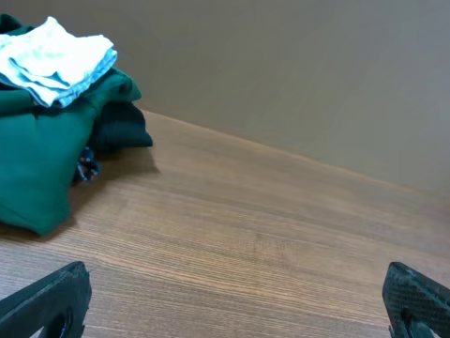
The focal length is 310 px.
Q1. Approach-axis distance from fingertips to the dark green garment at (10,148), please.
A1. around 19.0 centimetres

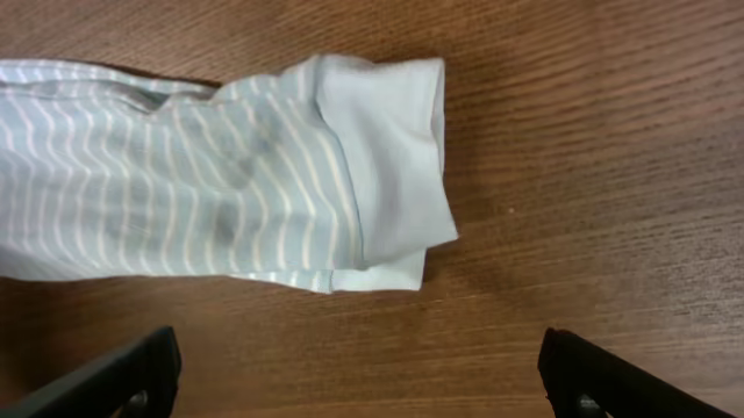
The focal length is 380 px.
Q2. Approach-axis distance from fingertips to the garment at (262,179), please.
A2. around 7.2 centimetres

